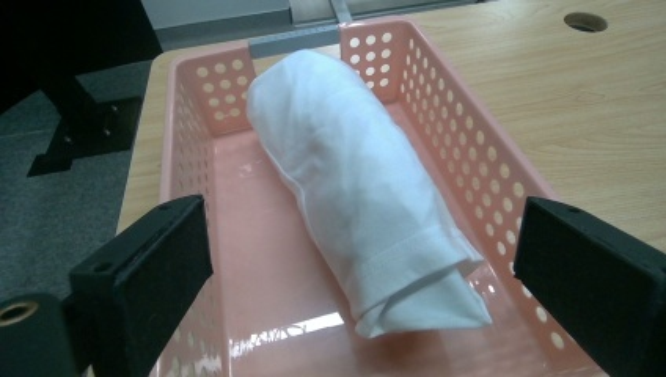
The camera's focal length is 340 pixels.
* **depth at the cloth @ column 354, row 189:** 7.4 in.
* **depth at the spot at column 71, row 118:** 46.9 in.
* **depth at the spot at column 314, row 145:** 9.1 in.
* **depth at the spot at column 431, row 362:** 8.2 in.
* **depth at the spot at column 311, row 291:** 9.4 in.
* **depth at the spot at column 244, row 142:** 13.0 in.
